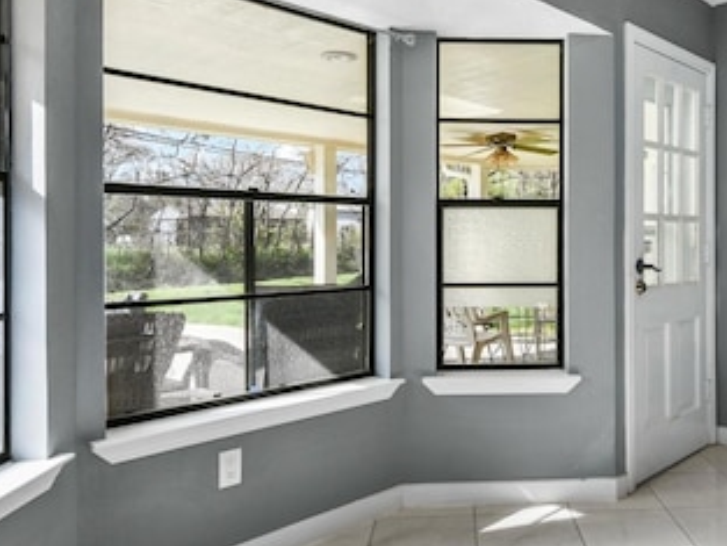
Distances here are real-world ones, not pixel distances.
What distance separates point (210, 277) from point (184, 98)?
0.62 metres

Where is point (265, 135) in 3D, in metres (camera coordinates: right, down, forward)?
(-0.35, -0.52, 2.61)

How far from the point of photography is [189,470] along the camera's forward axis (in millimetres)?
2389

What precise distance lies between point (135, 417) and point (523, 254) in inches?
65.4

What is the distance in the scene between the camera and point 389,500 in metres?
2.94

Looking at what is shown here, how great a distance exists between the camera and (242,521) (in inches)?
99.5

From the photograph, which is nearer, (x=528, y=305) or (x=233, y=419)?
(x=233, y=419)

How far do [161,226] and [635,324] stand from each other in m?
2.06

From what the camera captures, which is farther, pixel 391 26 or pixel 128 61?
pixel 391 26

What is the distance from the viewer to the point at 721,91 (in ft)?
11.2

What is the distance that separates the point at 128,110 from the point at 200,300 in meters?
0.67

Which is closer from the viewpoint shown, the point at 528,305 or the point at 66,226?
the point at 66,226

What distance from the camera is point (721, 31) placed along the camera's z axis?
134 inches

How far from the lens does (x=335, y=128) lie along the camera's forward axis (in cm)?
280

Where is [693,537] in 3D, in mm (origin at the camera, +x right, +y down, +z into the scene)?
(1300, 1044, 2481)

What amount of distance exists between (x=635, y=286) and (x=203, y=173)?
1.92 metres

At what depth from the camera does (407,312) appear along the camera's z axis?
116 inches

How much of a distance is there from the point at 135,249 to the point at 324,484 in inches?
45.4

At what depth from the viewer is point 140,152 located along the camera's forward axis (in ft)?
7.72

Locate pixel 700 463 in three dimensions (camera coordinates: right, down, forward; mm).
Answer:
(1761, 999, 3270)

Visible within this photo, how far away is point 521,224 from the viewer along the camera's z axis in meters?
2.96
